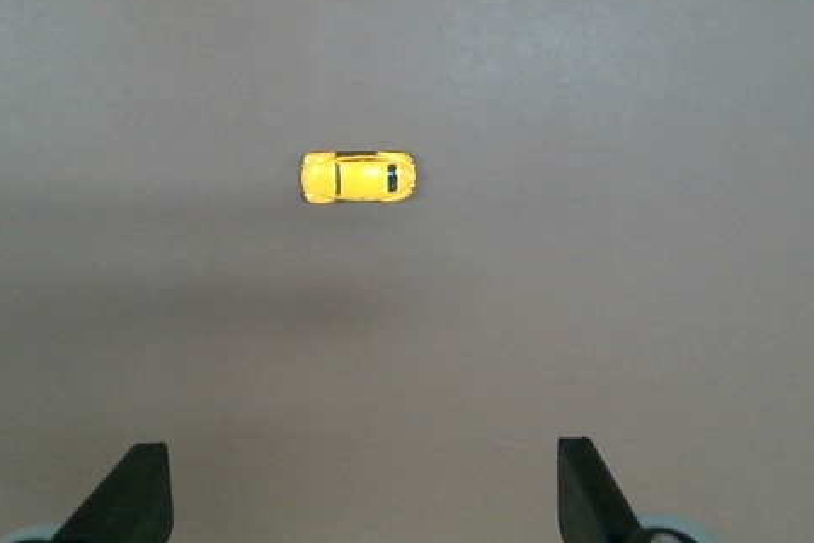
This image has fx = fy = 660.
- How far is the yellow beetle car from where the fingertips are? Answer in a sentence.
- Measured at the fingertips, my distance to the yellow beetle car is 43.7 centimetres.
